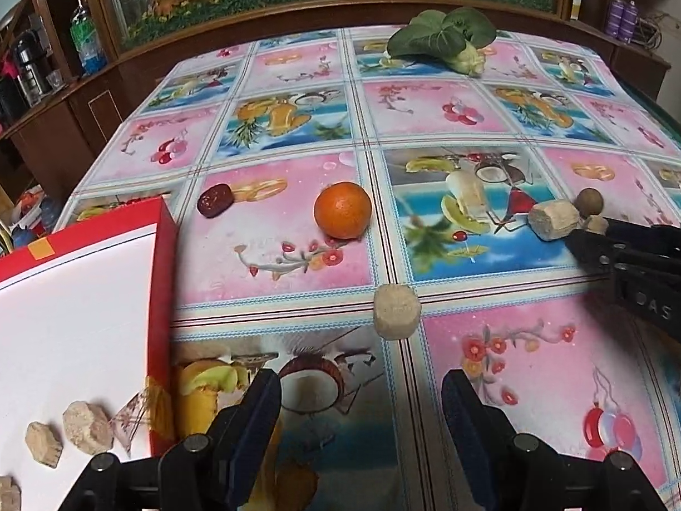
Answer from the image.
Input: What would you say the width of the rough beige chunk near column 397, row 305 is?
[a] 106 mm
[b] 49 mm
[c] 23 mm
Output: [c]
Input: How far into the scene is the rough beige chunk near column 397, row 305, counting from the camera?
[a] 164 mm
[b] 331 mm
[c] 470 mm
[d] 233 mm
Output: [a]
